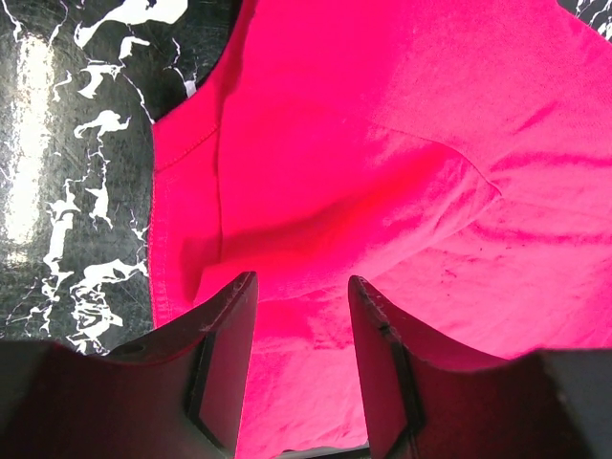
1. How far should the end effector advance along its axis to be level with the pink cloth @ (417, 147)? Tell me briefly.
113 mm forward.
2. Please report the left/right offset of the pink cloth @ (417, 147) from the gripper. Tell me briefly.
About 71 mm to the right, I think.
